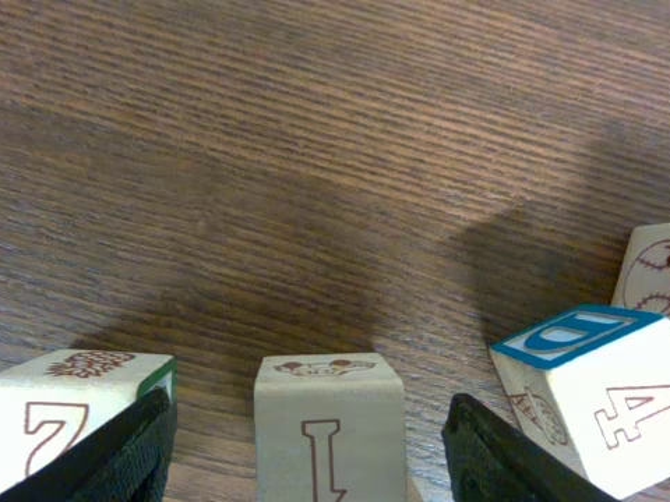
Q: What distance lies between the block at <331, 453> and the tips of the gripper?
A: 0.9 centimetres, roughly.
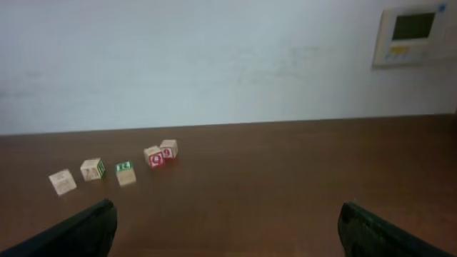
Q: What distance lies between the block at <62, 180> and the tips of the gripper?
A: 43.6 centimetres, roughly.
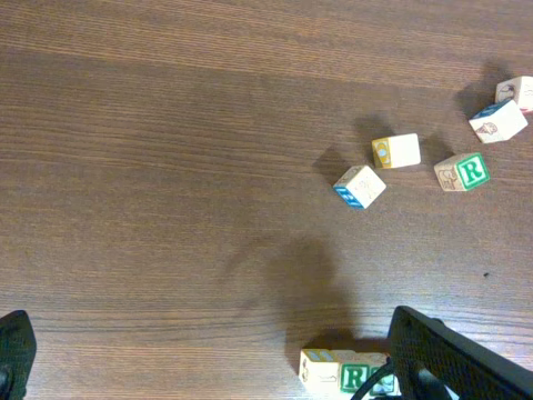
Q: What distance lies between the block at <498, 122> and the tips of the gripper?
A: 40.8 centimetres, roughly.
